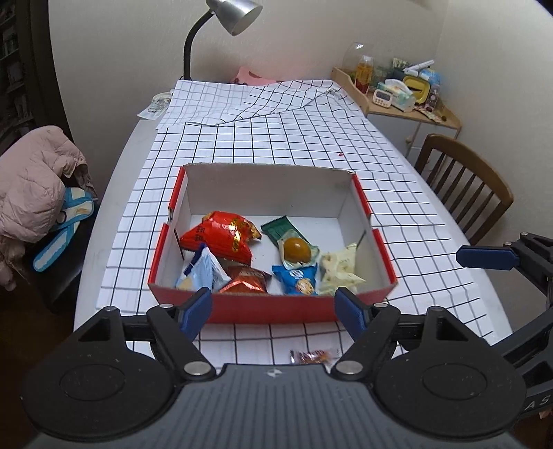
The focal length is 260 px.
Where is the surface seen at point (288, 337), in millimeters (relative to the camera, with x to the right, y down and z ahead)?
(20, 145, 329)

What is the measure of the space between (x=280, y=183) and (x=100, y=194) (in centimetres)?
125.5

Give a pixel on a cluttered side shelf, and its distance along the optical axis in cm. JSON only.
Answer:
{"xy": [397, 93], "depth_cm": 87.8}

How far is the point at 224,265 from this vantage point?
37.7 cm

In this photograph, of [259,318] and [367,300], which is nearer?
[367,300]

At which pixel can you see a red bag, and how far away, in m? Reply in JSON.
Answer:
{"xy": [221, 238], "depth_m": 0.352}

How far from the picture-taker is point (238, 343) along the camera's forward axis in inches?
12.47

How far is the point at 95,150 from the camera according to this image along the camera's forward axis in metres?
1.018

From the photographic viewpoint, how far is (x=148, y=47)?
75.7 cm

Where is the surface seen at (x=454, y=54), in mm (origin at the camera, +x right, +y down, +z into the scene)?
(927, -900, 847)

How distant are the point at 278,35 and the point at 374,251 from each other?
0.999 m

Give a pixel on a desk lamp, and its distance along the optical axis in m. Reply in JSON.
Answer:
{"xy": [228, 20], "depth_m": 0.581}

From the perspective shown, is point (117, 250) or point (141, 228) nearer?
point (117, 250)

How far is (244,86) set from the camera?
2.806ft

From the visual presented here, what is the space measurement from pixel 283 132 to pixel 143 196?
41.9 cm

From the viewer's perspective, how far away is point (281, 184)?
42.3 cm

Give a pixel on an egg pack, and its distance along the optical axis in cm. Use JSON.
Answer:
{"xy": [297, 250], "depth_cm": 37.9}

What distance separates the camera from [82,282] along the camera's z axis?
338 millimetres

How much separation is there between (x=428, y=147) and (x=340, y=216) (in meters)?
0.727

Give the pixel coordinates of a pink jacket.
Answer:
[31,182]

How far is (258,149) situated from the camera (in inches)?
24.57

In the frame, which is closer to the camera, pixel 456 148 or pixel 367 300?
pixel 367 300

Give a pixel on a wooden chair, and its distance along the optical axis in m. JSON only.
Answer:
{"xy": [473, 159], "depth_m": 0.780}
